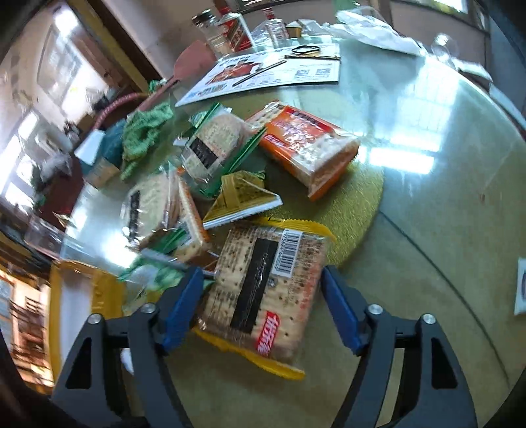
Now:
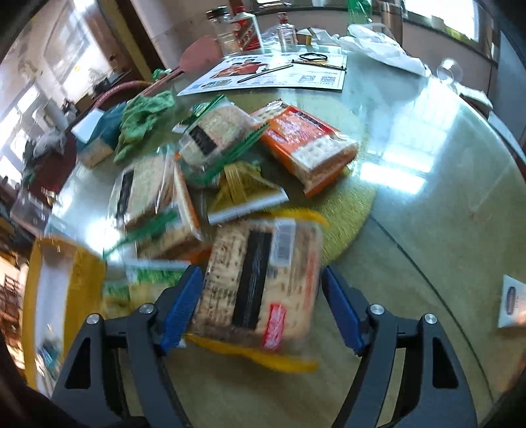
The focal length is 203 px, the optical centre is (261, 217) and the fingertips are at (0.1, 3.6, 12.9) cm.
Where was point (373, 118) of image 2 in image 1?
[376, 102]
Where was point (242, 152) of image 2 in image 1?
[242, 161]
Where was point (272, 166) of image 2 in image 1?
[273, 169]
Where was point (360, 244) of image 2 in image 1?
[369, 240]
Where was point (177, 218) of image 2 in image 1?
[186, 234]
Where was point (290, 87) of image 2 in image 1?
[285, 84]
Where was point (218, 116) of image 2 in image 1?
[216, 126]
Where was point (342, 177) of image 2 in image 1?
[346, 175]
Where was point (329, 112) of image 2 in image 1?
[329, 105]
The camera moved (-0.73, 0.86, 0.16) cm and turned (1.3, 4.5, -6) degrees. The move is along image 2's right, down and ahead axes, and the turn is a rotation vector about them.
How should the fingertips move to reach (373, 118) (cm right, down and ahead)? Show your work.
Same point in image 1: (376, 102)
Lens distortion: too large to triangulate
Estimated depth ≈ 19.7 cm
Right of the camera ≈ 13.7 cm
Down from the camera ≈ -12.1 cm
Offset = (right, down, depth) − fingertips = (13.7, -12.1, 19.7) − (0.1, 3.6, 12.9) = (13.6, -15.7, 6.8) cm
Is that point where the fingertips would close? no
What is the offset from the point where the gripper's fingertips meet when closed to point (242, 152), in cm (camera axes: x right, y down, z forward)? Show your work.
Same point in image 1: (242, 161)
Lens distortion: small
With the camera's turn undone = (242, 161) rotated by (-1.3, -4.5, 6) degrees = (232, 163)
Shift in y = 163 − 152 = 11 px
Pixels from centre = 163 − 217 = -54 px
Depth = (focal length × move down − pixels from centre × move ahead) / shift = (203 × 0.86 − (-54) × 0.16) / 11 = (174.58 − (-8.64)) / 11 = 183.22 / 11 = 16.7 cm
Right of the camera ≈ -1.6 cm
Down from the camera ≈ -5.5 cm
Offset = (right, down, depth) − fingertips = (-1.6, -5.5, 16.7) − (0.1, 3.6, 12.9) = (-1.7, -9.1, 3.8) cm
Is that point where the fingertips would close? no
